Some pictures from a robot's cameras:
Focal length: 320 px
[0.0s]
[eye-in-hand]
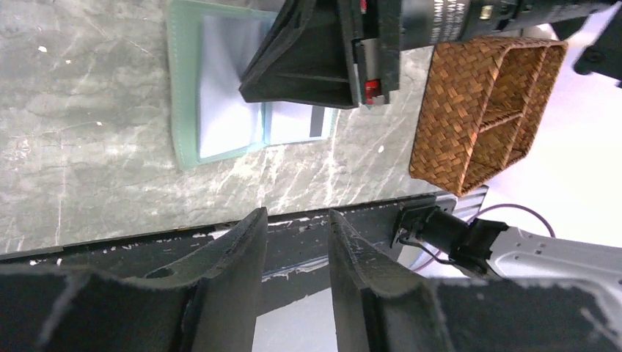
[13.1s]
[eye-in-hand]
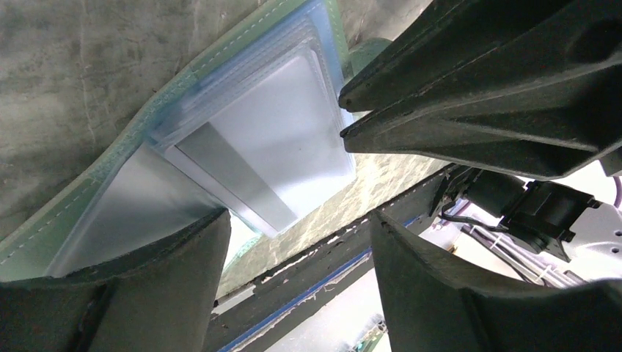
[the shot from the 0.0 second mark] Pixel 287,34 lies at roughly seventeen centimetres from the camera.
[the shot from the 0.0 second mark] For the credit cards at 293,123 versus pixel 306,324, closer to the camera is the credit cards at 293,123.
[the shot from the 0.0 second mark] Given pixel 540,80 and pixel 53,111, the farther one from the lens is pixel 540,80.
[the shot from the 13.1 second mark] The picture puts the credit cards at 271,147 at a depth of twelve centimetres.
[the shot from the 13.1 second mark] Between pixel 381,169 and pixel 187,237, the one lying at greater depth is pixel 381,169.
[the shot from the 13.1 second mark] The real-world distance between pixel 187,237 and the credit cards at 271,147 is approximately four centimetres.
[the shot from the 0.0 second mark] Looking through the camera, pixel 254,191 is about twenty-nine centimetres away.
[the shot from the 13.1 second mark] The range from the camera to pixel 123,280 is seven centimetres.
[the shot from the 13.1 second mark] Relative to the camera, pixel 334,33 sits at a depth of thirteen centimetres.
